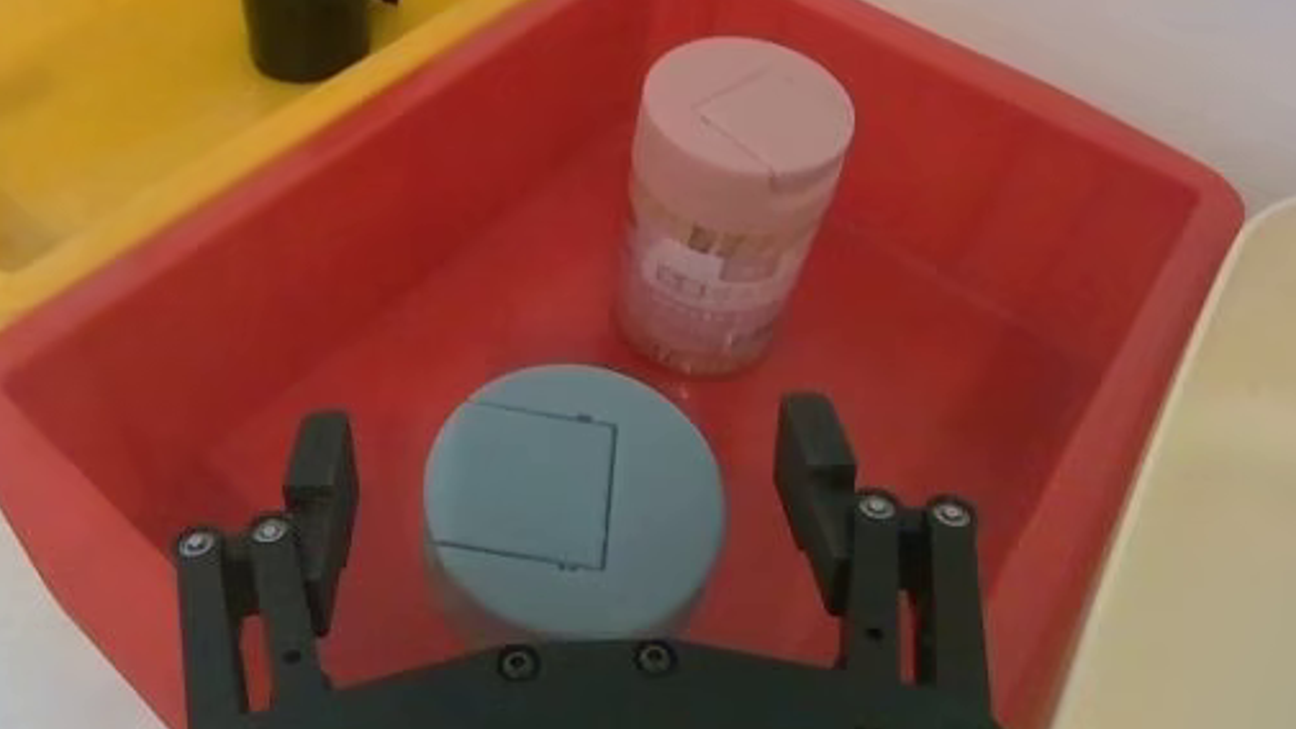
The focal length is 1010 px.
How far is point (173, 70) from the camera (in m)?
0.358
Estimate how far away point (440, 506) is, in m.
0.159
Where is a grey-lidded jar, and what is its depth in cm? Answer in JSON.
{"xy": [540, 501], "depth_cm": 16.0}
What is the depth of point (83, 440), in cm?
21.3
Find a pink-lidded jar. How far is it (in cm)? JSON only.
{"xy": [732, 206], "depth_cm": 22.7}
